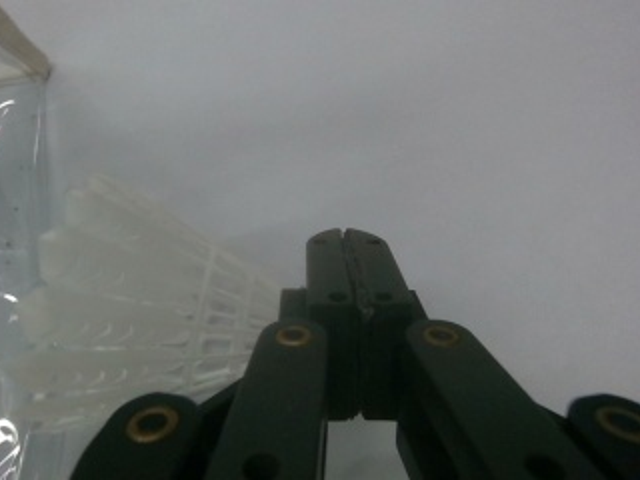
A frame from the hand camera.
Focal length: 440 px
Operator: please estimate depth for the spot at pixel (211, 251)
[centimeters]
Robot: The spot at pixel (211, 251) has a depth from the camera of 14.1 cm.
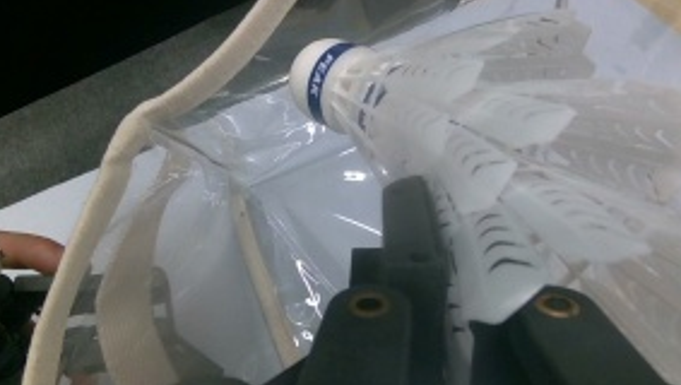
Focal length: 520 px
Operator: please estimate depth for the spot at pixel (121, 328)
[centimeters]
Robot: The spot at pixel (121, 328) has a depth from the camera of 18.5 cm.
